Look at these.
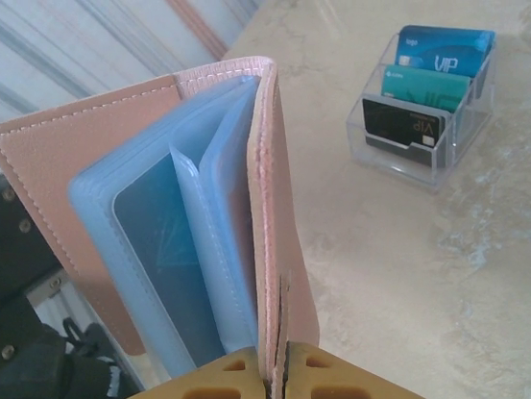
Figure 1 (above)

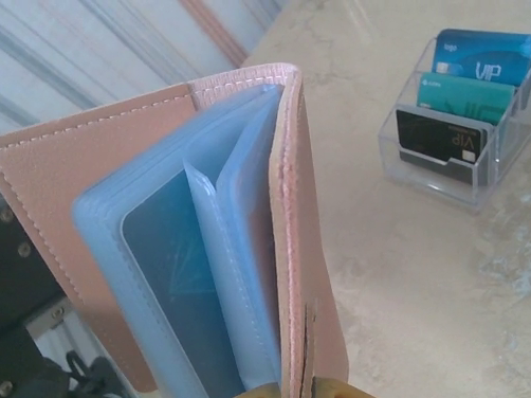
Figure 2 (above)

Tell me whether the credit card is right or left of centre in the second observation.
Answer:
right
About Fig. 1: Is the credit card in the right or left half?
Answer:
right
